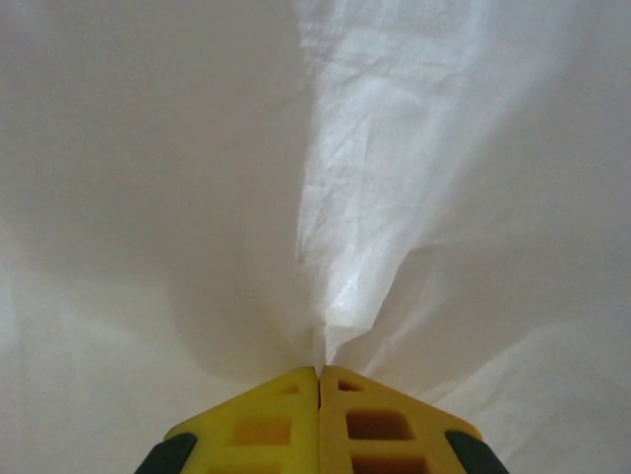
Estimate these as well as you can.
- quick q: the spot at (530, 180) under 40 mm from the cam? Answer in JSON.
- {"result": false}
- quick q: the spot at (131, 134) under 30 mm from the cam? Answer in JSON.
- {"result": false}
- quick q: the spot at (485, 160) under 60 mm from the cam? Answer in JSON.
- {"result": false}
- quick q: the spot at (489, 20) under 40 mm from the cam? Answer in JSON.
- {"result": false}
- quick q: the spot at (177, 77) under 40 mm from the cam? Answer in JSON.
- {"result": false}
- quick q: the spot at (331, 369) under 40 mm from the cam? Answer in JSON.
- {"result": false}
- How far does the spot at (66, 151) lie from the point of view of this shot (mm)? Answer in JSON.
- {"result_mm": 87}
